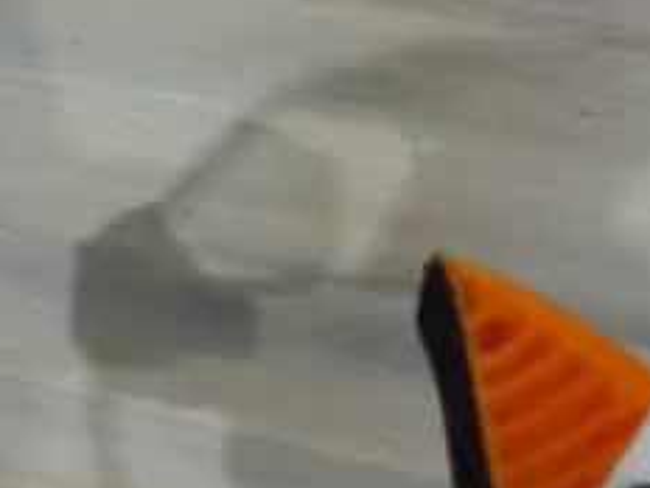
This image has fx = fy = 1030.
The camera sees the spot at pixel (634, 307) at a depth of 34.2 centimeters.
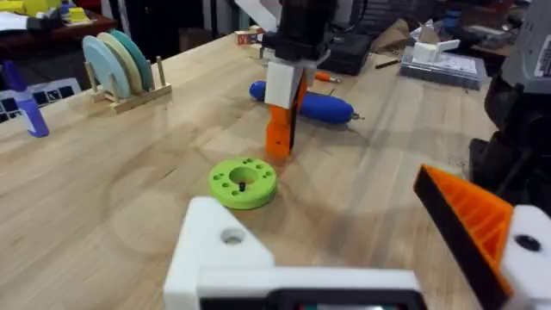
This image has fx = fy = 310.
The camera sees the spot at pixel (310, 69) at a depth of 40.6 centimeters.
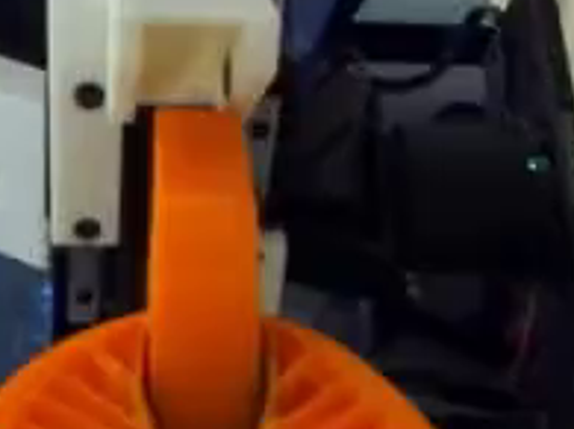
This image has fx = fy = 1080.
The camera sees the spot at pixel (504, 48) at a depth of 50.4 centimeters.
